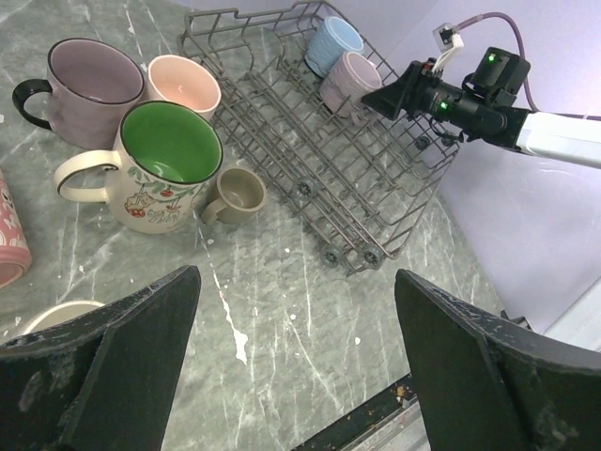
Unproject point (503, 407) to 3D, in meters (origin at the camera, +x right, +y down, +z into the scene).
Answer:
(0.042, 0.037, 0.074)

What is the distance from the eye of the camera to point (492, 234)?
814 millimetres

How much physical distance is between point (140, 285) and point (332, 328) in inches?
9.95

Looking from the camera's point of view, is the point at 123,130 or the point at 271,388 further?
the point at 271,388

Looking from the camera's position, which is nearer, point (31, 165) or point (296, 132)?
point (31, 165)

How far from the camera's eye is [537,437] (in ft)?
0.217

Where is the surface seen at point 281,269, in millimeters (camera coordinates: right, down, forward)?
(-25, 56, 499)

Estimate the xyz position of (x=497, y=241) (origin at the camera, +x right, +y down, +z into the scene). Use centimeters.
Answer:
(43.8, 3.1, 80.9)

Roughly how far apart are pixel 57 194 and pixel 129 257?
9.9cm

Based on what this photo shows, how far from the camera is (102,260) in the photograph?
0.380 metres

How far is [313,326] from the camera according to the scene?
0.484m

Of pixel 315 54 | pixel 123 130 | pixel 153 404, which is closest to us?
pixel 153 404

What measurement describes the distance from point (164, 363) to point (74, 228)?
32.8cm

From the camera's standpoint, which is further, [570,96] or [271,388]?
[570,96]

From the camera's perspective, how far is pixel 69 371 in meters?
0.069

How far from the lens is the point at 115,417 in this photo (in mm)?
85

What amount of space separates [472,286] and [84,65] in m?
0.739

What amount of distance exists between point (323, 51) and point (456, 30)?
0.255 metres

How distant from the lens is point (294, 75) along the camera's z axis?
72.4cm

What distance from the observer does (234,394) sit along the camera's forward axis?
0.390 meters

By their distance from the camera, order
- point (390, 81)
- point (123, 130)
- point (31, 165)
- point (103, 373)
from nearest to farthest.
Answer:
point (103, 373) → point (123, 130) → point (31, 165) → point (390, 81)

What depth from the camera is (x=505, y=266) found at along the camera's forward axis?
2.633ft

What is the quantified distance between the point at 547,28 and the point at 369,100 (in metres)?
0.372
